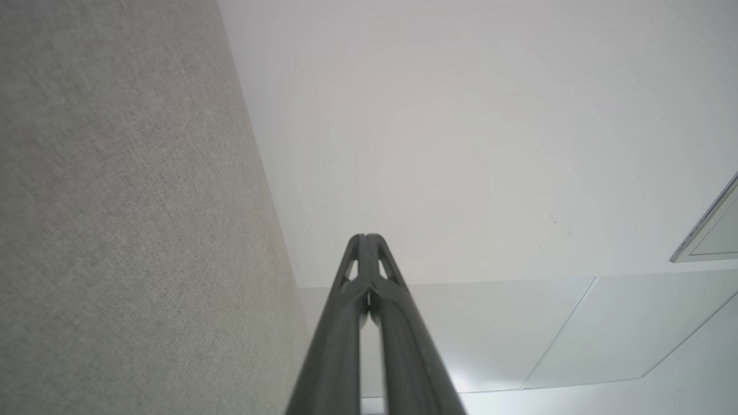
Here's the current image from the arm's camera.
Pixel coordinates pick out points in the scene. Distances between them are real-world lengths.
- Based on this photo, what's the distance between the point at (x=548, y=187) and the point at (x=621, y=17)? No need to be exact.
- 294 mm.
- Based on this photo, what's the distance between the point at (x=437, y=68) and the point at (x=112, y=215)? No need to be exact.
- 452 mm.
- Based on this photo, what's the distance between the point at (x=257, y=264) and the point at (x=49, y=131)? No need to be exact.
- 259 mm.
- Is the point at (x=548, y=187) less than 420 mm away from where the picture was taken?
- No.
